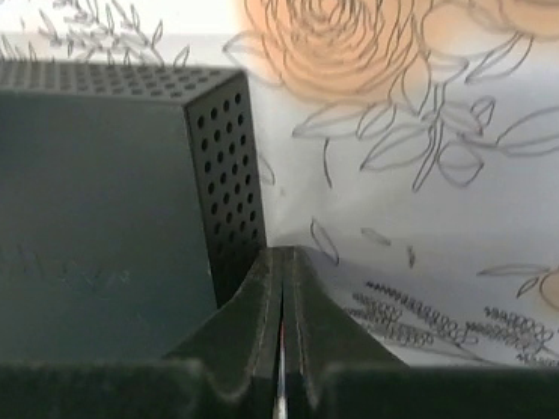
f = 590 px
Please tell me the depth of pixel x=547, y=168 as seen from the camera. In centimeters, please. 11.4 cm
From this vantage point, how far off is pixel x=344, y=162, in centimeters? 13.3 cm
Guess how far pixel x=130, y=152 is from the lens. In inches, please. 5.0 in
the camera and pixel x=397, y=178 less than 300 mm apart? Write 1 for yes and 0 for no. 1
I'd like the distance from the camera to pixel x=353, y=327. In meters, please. 0.094 m
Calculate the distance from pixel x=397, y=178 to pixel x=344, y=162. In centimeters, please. 1.2 cm
